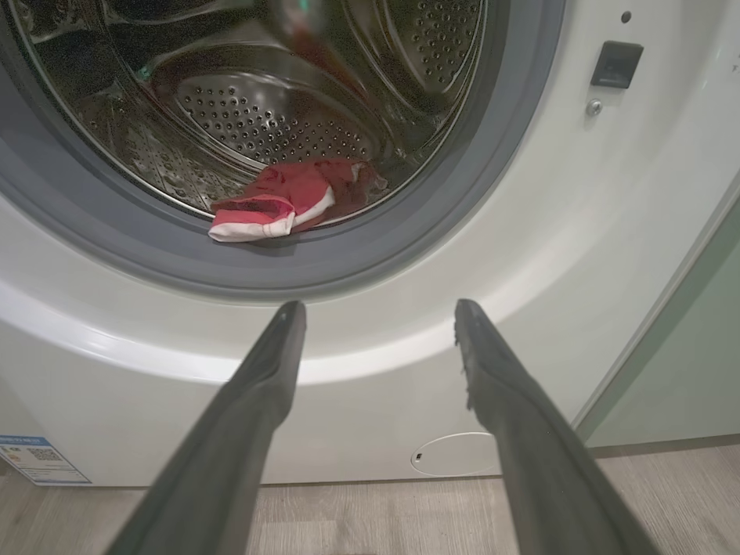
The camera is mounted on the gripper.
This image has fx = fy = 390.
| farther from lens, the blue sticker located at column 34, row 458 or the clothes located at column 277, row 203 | the blue sticker |
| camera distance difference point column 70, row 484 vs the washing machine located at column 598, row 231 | 222 mm |
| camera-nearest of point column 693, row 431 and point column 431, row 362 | point column 431, row 362 |
